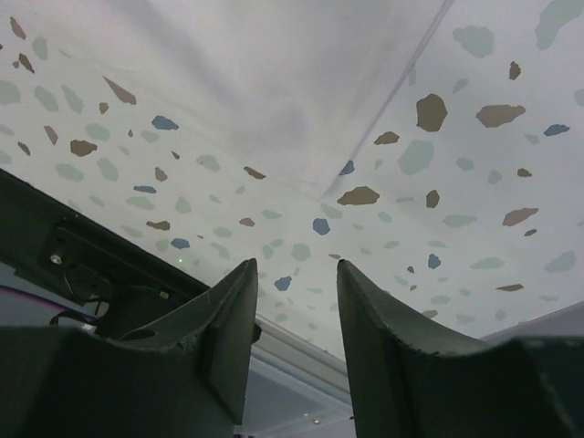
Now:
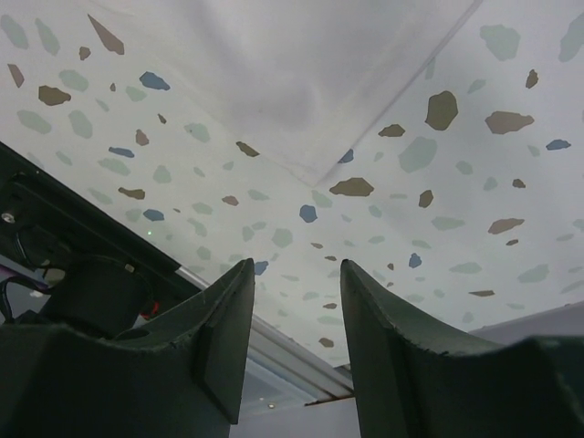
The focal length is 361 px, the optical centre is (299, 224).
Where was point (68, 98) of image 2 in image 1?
[95, 147]
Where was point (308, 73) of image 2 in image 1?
[299, 96]
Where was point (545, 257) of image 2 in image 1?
[569, 244]
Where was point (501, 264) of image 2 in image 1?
[523, 255]
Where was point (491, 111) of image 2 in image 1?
[480, 107]
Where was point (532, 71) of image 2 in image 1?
[513, 63]
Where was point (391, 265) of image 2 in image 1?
[410, 269]
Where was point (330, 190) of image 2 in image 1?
[338, 201]
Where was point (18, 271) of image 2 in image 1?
[69, 306]
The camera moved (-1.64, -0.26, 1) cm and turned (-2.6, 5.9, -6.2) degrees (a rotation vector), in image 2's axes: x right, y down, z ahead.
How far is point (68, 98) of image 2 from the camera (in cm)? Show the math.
Same point in image 1: (95, 147)
Lens distortion: small
Corrected for the turn = (95, 147) rotated by (2.6, -5.9, 6.2) degrees = (51, 98)
Shift in x = 51 − 68 = -17 px
Pixels from centre = 51 − 299 = -248 px
Depth = (focal length × move right − pixels from centre × move ahead) ÷ shift = (361 × (-1.64) − (-248) × 1) ÷ (-17) = (-592.04 − (-248)) ÷ (-17) = -344.04 ÷ (-17) = 20.2 cm
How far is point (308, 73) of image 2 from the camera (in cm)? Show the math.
Same point in image 1: (299, 96)
Lens distortion: small
Corrected for the turn = (299, 96) rotated by (2.6, -5.9, 6.2) degrees = (276, 76)
Shift in x = 276 − 308 = -32 px
Pixels from centre = 276 − 299 = -23 px
Depth = (focal length × move right − pixels from centre × move ahead) ÷ shift = (361 × (-1.64) − (-23) × 1) ÷ (-32) = (-592.04 − (-23)) ÷ (-32) = -569.04 ÷ (-32) = 17.8 cm
